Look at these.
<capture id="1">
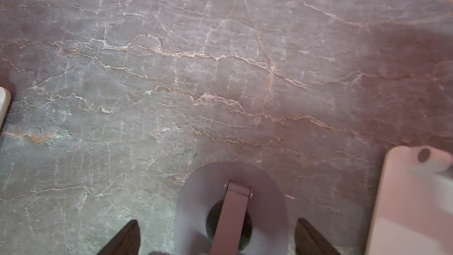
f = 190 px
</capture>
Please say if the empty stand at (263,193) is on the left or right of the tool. The empty stand at (263,193)? right.
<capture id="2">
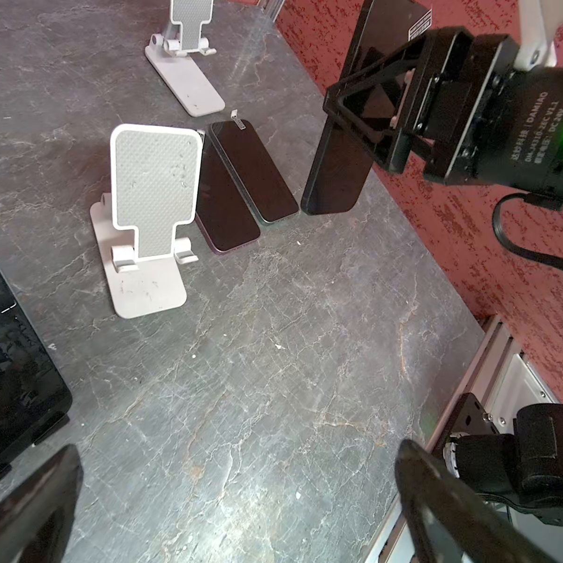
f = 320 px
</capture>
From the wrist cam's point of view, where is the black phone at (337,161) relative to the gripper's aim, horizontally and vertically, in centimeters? 8.0 cm right and 5.2 cm up.
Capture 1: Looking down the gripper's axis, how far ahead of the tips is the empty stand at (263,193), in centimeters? Roughly 4.6 cm ahead of the tips.
